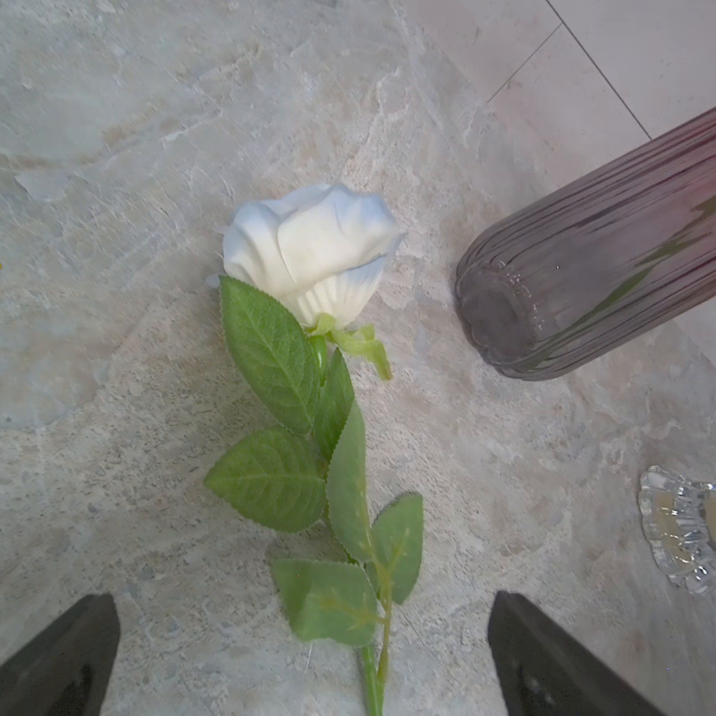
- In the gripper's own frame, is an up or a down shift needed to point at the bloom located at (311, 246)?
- up
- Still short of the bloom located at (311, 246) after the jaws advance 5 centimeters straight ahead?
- yes
